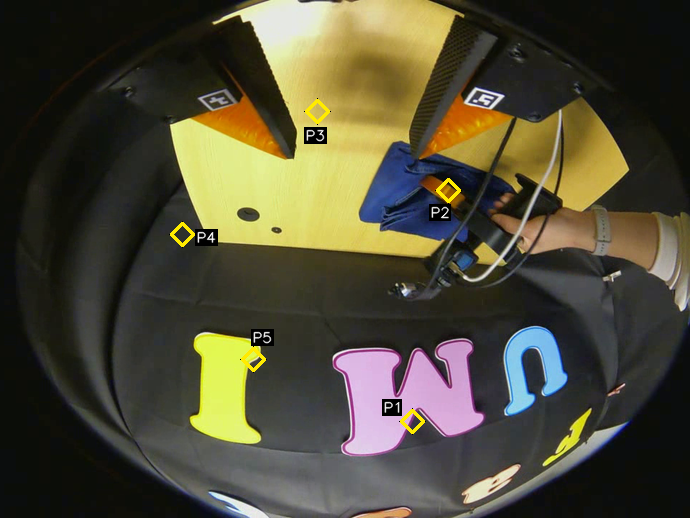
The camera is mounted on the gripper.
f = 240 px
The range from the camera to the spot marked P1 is 14.5 inches.
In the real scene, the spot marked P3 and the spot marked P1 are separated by 27.7 inches, point to point.
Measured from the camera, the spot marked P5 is 16.1 inches away.
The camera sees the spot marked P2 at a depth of 13.1 inches.
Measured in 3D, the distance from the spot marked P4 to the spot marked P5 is 17.2 inches.
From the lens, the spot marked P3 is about 11.7 inches away.
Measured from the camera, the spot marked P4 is 21.2 inches away.
